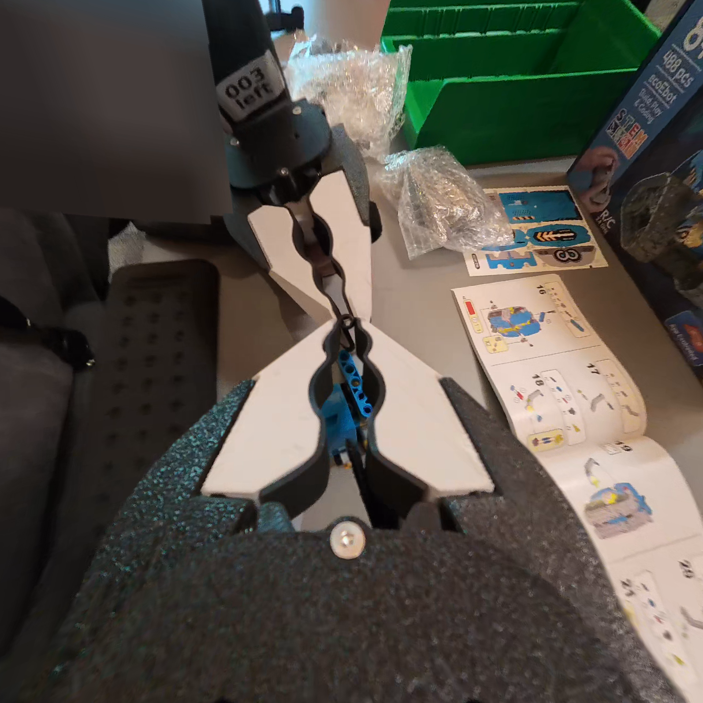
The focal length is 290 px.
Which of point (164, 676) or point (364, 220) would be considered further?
point (364, 220)

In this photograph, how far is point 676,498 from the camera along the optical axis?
243 mm

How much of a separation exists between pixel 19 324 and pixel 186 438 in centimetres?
28.3

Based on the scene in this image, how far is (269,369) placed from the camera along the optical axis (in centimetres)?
9.9

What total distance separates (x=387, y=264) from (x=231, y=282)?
0.172 m

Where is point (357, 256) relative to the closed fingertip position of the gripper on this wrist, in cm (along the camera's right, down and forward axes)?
(0.4, -3.7, 0.9)

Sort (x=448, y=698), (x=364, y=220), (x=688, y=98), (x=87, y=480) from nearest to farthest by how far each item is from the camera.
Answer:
(x=448, y=698)
(x=364, y=220)
(x=87, y=480)
(x=688, y=98)

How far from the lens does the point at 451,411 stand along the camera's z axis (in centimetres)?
8.3

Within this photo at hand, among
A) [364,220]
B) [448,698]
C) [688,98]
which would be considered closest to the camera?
[448,698]

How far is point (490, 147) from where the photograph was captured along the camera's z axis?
0.377 metres

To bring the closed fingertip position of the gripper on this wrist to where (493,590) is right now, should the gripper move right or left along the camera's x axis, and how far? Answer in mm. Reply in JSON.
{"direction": "right", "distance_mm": 23}

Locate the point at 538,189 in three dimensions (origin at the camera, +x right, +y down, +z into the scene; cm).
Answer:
(24.6, -21.3, 38.7)

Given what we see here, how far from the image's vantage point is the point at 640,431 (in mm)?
270

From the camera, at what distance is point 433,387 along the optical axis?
3.58 inches

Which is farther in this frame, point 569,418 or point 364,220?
point 569,418

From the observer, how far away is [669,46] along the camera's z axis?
0.262 m

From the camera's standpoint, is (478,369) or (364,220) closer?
(364,220)

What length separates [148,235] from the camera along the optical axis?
0.332m

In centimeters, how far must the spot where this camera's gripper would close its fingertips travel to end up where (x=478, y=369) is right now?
19.2

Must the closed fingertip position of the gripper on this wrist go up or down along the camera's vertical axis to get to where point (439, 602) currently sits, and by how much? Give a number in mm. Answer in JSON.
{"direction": "down", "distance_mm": 53}

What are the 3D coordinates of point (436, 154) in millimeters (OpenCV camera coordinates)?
(98, -228, 341)

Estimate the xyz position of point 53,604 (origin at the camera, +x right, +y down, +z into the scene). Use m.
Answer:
(-0.232, 0.197, 0.230)

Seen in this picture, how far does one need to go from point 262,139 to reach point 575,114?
15.53 inches

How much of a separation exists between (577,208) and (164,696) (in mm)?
514

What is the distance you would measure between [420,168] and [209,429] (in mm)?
349

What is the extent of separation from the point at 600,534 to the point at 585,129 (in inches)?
18.21

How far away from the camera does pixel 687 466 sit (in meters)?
0.267
